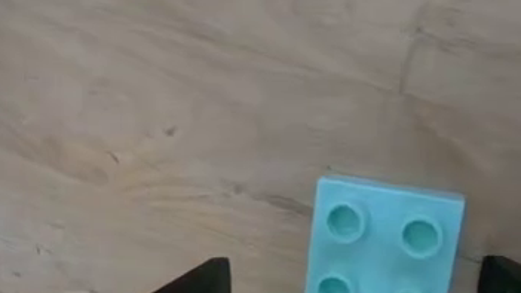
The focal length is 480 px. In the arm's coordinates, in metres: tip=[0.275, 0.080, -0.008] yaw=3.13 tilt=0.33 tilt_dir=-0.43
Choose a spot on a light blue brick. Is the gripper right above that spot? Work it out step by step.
Light blue brick: pixel (385, 232)
Where the gripper would land: (355, 274)
Offset right in the image ≈ 0.007 m
Offset up in the image ≈ 0.013 m
Image right, in the arm's axes = (cos(yaw), sin(yaw)) = (cos(3.13), sin(3.13)) = (-1.000, 0.012)
Image up, in the arm's axes = (-sin(yaw), cos(yaw)) = (-0.012, -1.000)
Move = offset right * image right + offset up * image up = 0.007 * (-1.000, 0.012) + 0.013 * (-0.012, -1.000) = (-0.007, -0.013) m
New position = tip + move = (0.275, 0.080) + (-0.007, -0.013) = (0.268, 0.067) m
Length of the move = sqrt((-0.007)^2 + (-0.013)^2) = 0.015 m
Lined up (within 0.02 m)? 0.015 < 0.02, so yes
